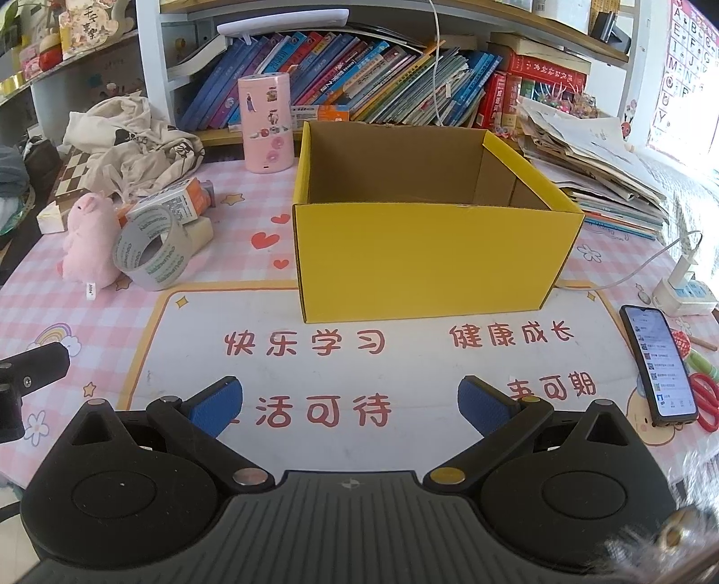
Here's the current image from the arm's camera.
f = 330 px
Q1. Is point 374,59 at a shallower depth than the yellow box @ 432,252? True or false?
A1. false

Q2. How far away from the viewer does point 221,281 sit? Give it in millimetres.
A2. Close to 332 millimetres.

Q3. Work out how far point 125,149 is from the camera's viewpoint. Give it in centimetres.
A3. It's 43.9 centimetres away.

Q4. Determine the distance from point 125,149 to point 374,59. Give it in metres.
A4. Around 0.477 metres, point to point.

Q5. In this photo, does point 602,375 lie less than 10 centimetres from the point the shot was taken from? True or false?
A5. false

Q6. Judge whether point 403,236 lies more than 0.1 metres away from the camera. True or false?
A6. true

